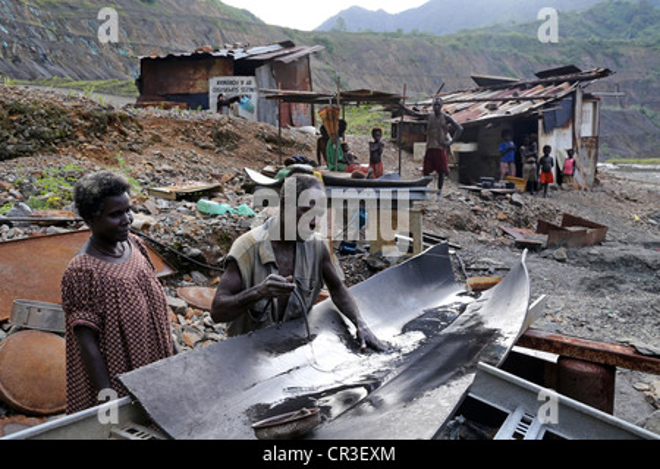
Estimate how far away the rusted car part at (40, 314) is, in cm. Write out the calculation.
Edges: (10, 314), (64, 318)
Actual size ≈ 34.2 cm
Apparent size = √((64 − 10)² + (318 − 314)²) = 54 px
Focal length ≈ 520 px
Depth = focal length × actual size ÷ apparent size = 520 × 34.2 ÷ 54 = 329.3 cm
